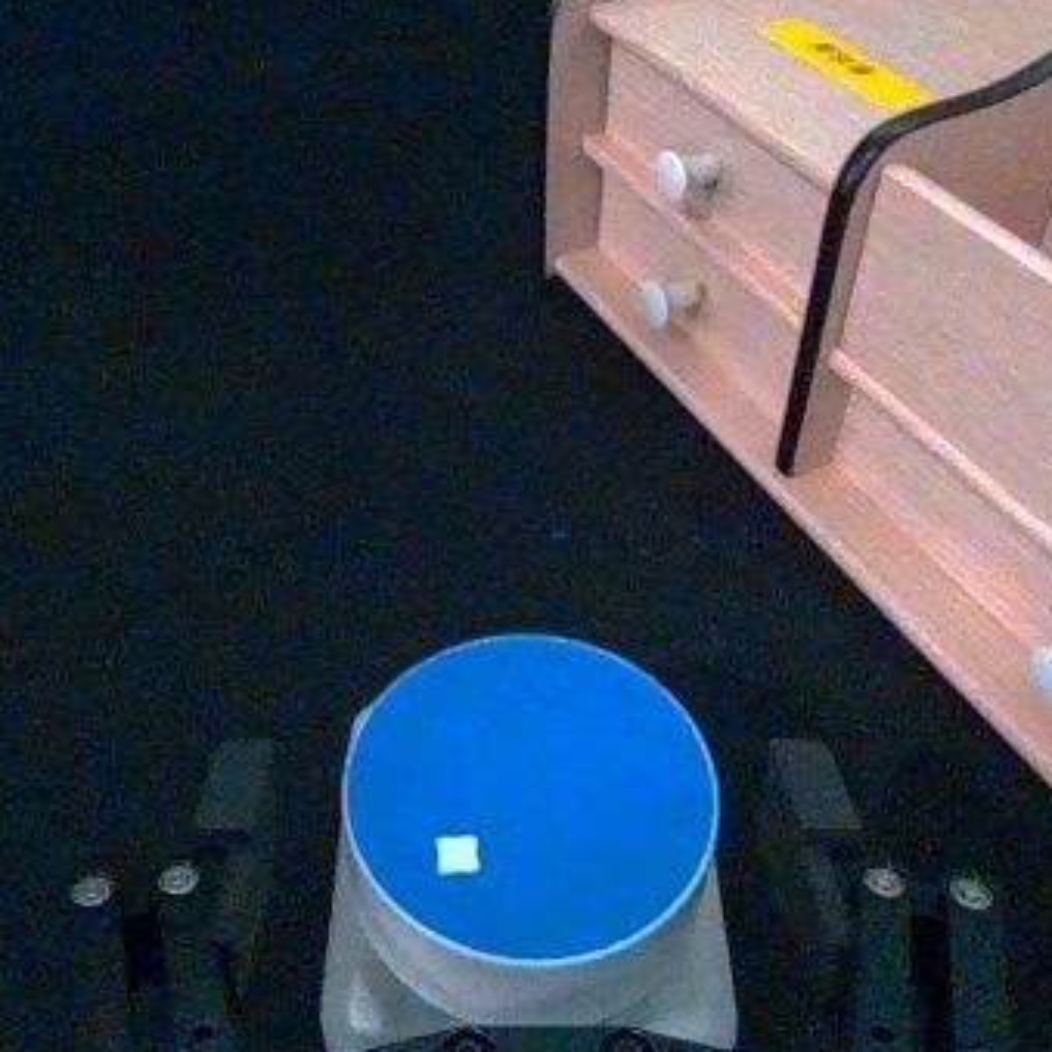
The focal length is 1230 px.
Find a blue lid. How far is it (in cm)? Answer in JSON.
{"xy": [529, 808], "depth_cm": 17.1}
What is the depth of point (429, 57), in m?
0.491
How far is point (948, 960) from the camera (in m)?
0.126
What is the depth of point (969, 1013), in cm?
12.0
